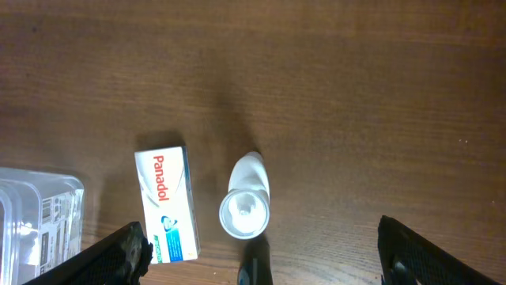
Input: right of the claw: the small box at [162, 163]? Format: JSON
Output: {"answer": false}
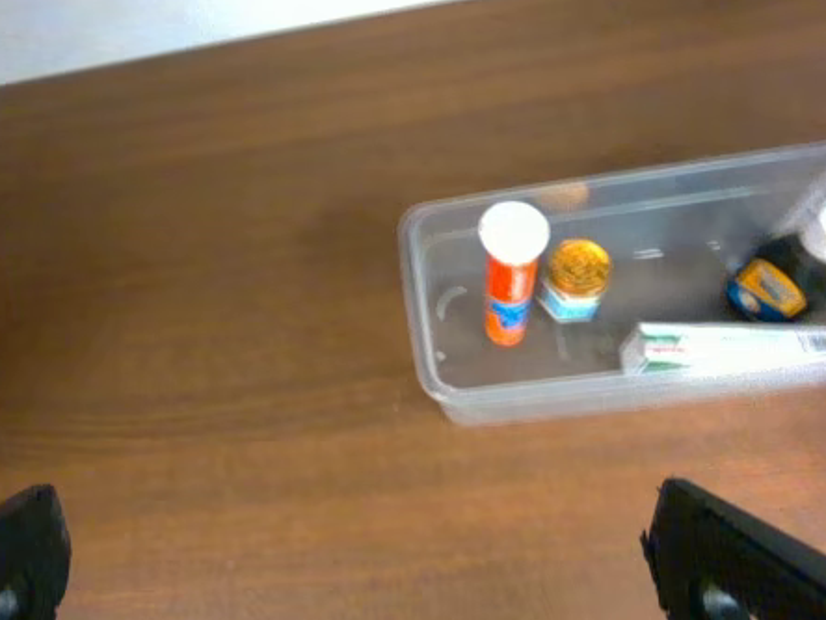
Input: right of the claw: the gold-lidded jar? Format: JSON
Output: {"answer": true}
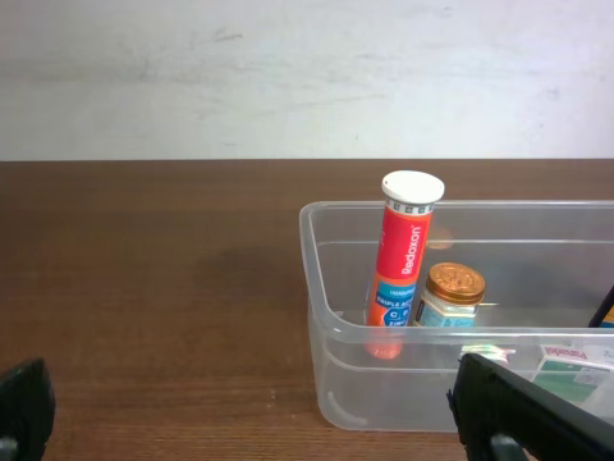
Input: right of the claw: the gold-lidded jar? Format: JSON
Output: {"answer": true}
